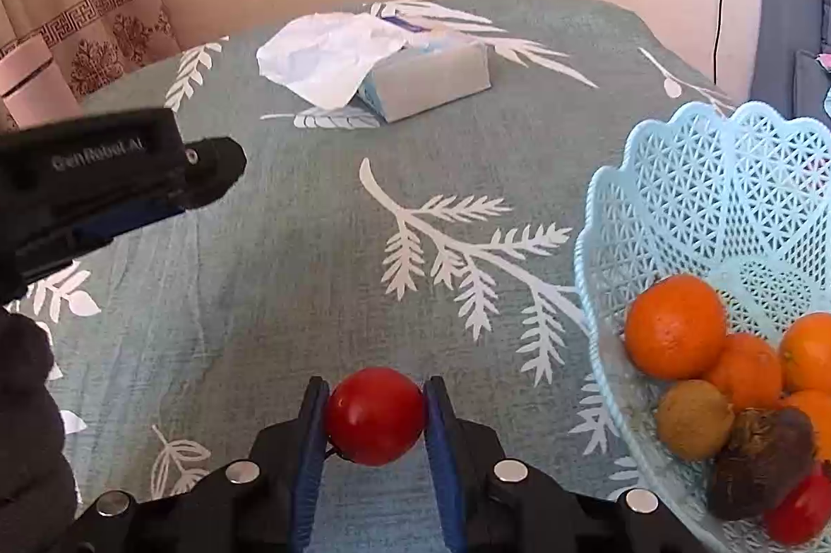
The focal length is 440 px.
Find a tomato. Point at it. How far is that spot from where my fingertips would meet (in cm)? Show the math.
Where the fingertips would meet: at (374, 402), depth ≈ 12.9 cm
Tomato: at (375, 413), depth ≈ 11.2 cm
Forward = object depth - fingertip depth = 11.2 - 12.9 = -1.7 cm
Right of the fingertips ≈ 0.0 cm
Down from the fingertips ≈ -0.2 cm
Total distance = √(forward² + right² + down²) = √((-1.7)² + 0.0² + (-0.2)²) = 1.7 cm
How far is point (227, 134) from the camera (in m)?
0.334
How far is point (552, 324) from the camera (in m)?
0.173
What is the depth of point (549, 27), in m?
0.358
